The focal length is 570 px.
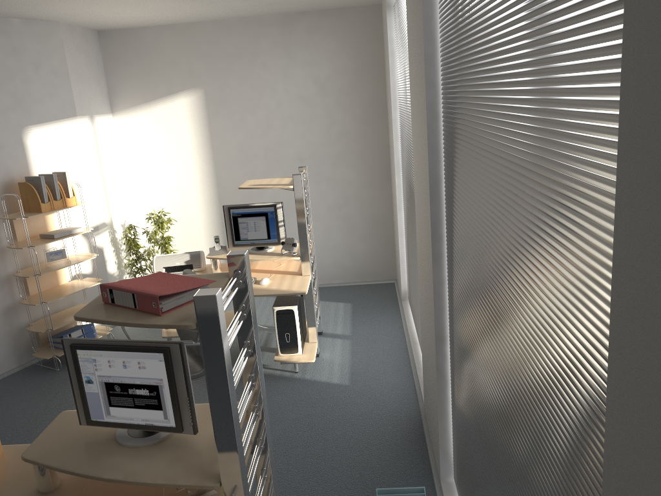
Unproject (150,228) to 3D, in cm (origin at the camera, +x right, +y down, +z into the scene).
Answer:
(-208, -22, 659)

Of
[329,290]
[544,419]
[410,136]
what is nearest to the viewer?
[544,419]

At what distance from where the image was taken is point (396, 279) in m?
6.60

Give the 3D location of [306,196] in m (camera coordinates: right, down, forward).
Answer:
(-0.20, -0.45, 4.98)

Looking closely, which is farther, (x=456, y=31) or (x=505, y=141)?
(x=456, y=31)

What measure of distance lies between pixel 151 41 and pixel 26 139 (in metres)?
1.76

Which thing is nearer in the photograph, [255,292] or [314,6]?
[255,292]

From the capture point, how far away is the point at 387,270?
6.58 m

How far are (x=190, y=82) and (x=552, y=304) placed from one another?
18.5ft

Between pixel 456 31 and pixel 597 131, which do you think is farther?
pixel 456 31

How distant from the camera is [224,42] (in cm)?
602

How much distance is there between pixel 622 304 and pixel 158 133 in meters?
6.17

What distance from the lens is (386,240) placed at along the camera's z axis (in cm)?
650

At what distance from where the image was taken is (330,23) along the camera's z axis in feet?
19.4

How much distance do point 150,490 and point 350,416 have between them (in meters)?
1.94

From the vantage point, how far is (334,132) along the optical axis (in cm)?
621

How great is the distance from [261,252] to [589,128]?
4061 millimetres

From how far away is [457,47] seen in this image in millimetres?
2097

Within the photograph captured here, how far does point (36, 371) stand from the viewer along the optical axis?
505cm

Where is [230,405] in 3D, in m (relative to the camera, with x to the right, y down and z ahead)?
(-0.33, 0.51, 1.86)

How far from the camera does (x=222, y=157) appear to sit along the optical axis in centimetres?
633

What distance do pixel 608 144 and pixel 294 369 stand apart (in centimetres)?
396

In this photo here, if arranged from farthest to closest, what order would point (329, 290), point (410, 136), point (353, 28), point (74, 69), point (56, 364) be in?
point (329, 290)
point (353, 28)
point (74, 69)
point (56, 364)
point (410, 136)
